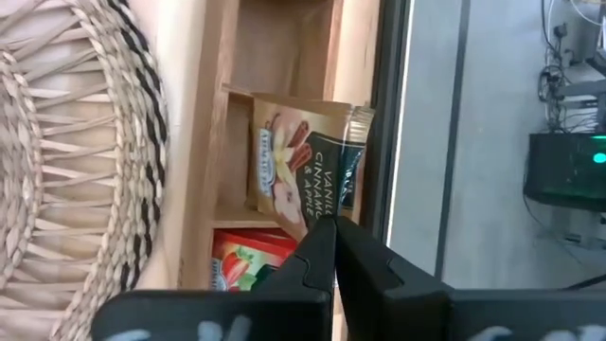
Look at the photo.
Looking at this photo, what's the depth of the point at <447, 36>? A rough figure will do. -> 160 cm
distance from the point at <95, 305> to the point at <238, 141>? A rough figure will do. -> 13 cm
Depth estimate for the point at <238, 141>, please. A rough figure will do. -> 21 cm
Depth of the point at <543, 237> from the viewer? A rough figure will do. -> 231 cm
Looking at this photo, what's the depth of the point at <320, 278>? A rough figure will do. -> 6 cm
What's the distance to the point at <482, 153> from the camera position? A rough figure will do. -> 184 cm
